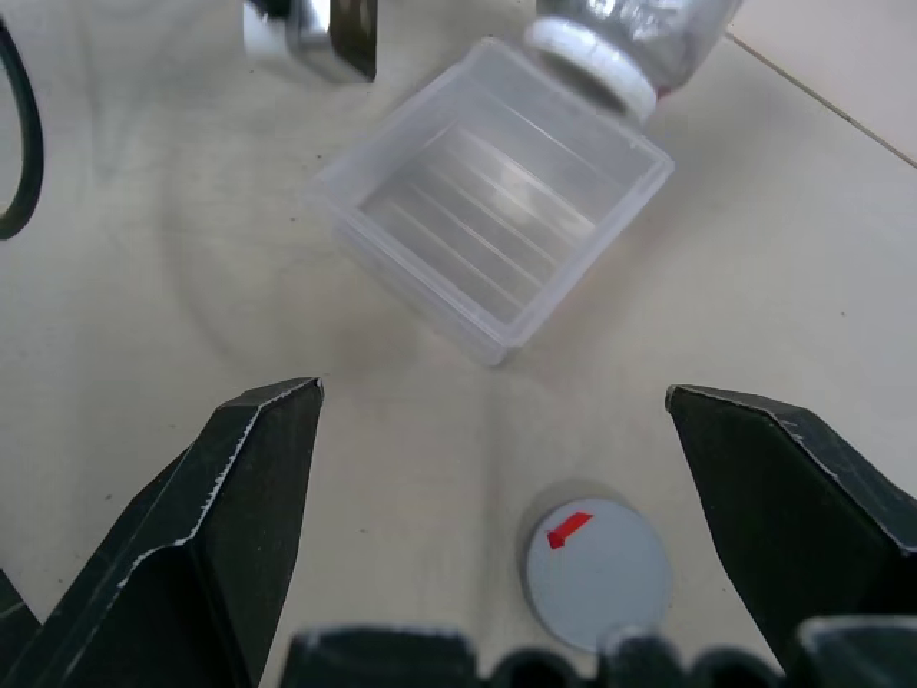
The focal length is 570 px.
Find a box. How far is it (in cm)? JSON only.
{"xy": [487, 217], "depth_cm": 24.0}
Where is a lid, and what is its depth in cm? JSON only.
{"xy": [598, 569], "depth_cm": 18.9}
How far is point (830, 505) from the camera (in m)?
0.06
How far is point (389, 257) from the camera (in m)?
0.22
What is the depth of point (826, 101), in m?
0.29
